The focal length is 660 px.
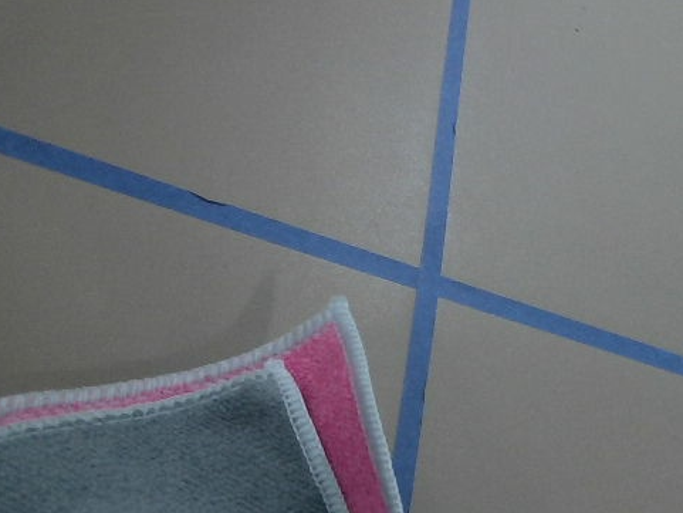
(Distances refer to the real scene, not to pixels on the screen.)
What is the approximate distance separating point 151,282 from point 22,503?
8.2 cm

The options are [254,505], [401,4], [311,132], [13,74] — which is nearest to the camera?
[254,505]

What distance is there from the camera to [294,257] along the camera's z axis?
0.26 metres

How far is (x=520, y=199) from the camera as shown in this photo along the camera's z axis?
311mm

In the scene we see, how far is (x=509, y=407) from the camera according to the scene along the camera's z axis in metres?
0.27

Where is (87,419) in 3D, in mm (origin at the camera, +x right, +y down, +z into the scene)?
(-78, 50, 204)

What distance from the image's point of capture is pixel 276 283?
25.3cm

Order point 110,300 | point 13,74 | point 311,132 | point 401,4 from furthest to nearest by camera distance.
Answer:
point 401,4
point 311,132
point 13,74
point 110,300

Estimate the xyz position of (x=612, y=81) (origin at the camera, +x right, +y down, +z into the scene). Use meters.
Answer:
(0.151, -0.097, 0.367)

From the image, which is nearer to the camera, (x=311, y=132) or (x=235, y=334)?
(x=235, y=334)

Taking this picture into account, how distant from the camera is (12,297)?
22.1 centimetres

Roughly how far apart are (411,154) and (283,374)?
0.411ft

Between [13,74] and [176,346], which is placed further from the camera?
[13,74]

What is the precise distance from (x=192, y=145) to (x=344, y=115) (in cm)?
7.0

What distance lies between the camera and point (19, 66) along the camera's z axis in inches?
10.00

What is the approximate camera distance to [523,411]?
266 millimetres

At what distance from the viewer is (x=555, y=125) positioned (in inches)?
13.30

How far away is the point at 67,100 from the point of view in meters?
0.26

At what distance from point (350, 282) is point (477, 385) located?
67 mm

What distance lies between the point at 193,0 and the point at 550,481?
0.823 ft

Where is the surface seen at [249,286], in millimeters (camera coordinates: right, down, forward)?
(-35, 11, 249)

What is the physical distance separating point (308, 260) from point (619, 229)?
166 mm

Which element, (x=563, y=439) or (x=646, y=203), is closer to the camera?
(x=563, y=439)
